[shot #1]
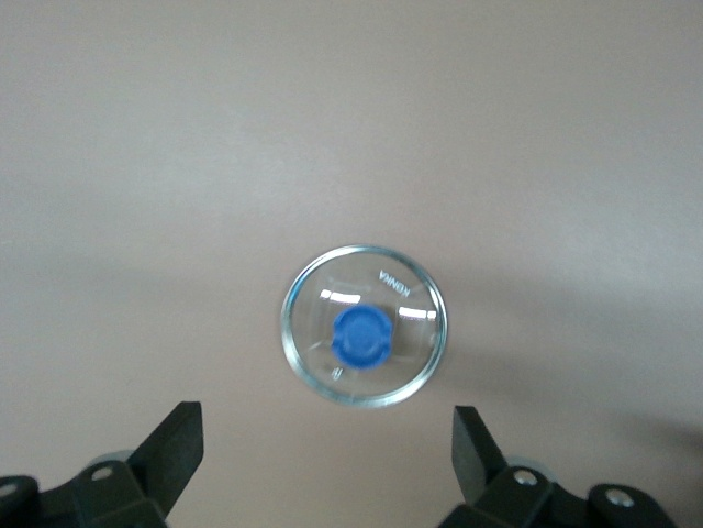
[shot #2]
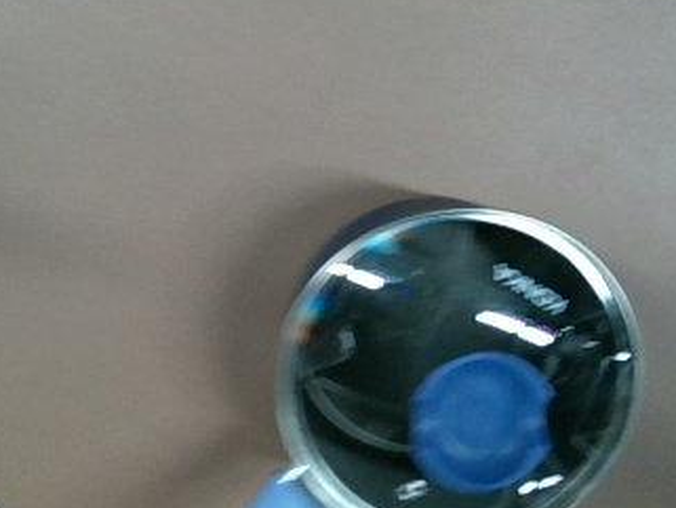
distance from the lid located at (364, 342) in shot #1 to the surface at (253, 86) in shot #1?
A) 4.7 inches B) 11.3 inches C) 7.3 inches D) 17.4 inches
B
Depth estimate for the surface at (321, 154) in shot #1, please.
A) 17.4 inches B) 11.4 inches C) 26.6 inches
A
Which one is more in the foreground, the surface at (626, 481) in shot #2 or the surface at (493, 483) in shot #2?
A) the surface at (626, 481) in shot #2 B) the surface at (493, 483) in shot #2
B
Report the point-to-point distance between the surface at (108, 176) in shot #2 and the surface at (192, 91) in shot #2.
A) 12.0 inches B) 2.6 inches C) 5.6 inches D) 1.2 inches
B
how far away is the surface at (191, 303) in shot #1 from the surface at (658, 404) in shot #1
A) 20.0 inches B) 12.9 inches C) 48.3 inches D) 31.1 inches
A
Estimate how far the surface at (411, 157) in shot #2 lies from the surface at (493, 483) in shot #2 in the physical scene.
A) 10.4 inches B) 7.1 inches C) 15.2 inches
B
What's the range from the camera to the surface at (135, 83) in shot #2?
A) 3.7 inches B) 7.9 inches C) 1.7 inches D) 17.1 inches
D
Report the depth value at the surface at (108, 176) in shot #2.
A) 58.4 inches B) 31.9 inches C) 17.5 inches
C
